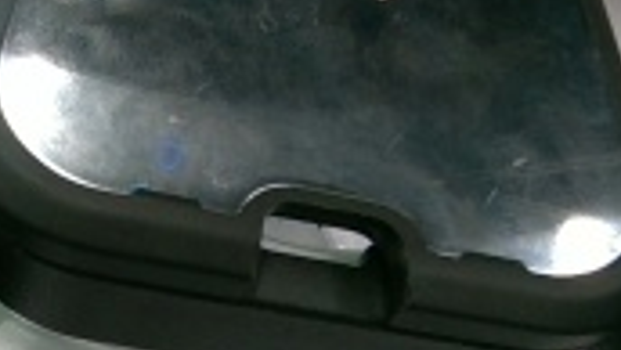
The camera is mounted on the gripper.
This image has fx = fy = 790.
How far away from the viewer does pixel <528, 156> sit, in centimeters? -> 8.9 cm.
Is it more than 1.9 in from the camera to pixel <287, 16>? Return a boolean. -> True
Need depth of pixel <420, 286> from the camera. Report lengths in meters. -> 0.076 m.
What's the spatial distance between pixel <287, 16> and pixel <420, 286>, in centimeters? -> 3.4 cm.
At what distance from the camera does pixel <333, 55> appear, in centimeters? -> 8.8 cm.
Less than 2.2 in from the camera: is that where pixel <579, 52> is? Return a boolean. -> False
